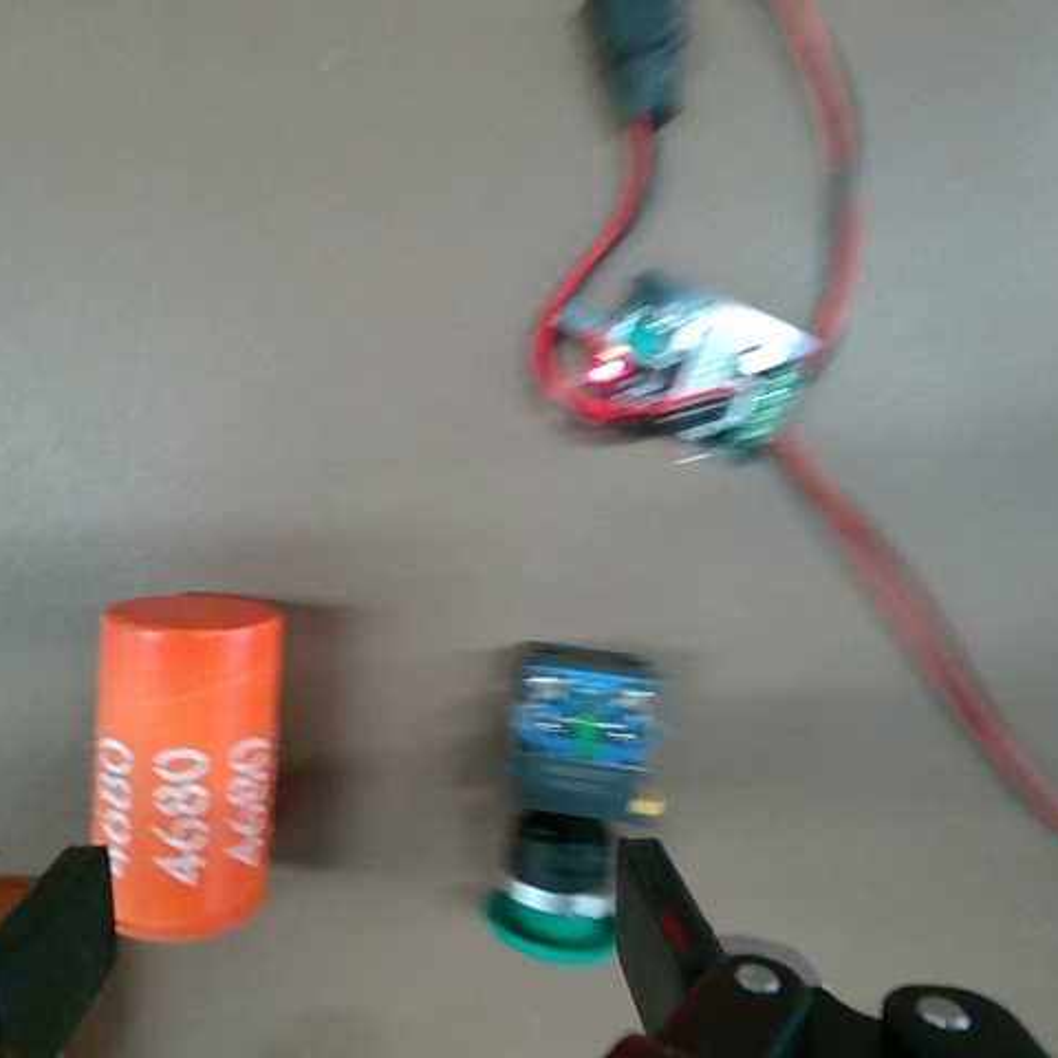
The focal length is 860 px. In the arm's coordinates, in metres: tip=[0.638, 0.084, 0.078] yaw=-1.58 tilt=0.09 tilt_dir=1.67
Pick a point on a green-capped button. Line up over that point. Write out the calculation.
Green-capped button: at (574, 805)
Spot straight below the gripper: (413, 725)
Error right in the picture ≈ 0.044 m
Error up in the picture ≈ -0.015 m
Picture right, in the arm's axes = (cos(yaw), sin(yaw)) = (cos(-1.58), sin(-1.58)) = (-0.009, -1.000)
Picture up, in the arm's axes = (-sin(yaw), cos(yaw)) = (1.000, -0.009)
Move = error right × picture right + error up × picture up = 0.044 × (-0.009, -1.000) + (-0.015) × (1.000, -0.009) = (-0.015, -0.044) m
Goal = tip + move = (0.638, 0.084) + (-0.015, -0.044) = (0.623, 0.040) m
Length of the move = √((-0.015)² + (-0.044)²) = 0.046 m
Lined up already (within 0.02 m)? 0.046 ≥ 0.02, so no
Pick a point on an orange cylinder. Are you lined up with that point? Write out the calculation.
Orange cylinder: at (186, 761)
Spot straight below the gripper: (413, 725)
Error right in the picture ≈ -0.048 m
Error up in the picture ≈ 0.007 m, ignoring height (the point only appears below the landing spot because of the viewpoint)
Picture right, in the arm's axes = (cos(yaw), sin(yaw)) = (cos(-1.58), sin(-1.58)) = (-0.009, -1.000)
Picture up, in the arm's axes = (-sin(yaw), cos(yaw)) = (1.000, -0.009)
Move = error right × picture right + error up × picture up = -0.048 × (-0.009, -1.000) + 0.007 × (1.000, -0.009) = (0.007, 0.048) m
Goal = tip + move = (0.638, 0.084) + (0.007, 0.048) = (0.645, 0.132) m
Length of the move = √(0.007² + 0.048²) = 0.049 m
Lined up (within 0.02 m)? 0.049 ≥ 0.02, so no
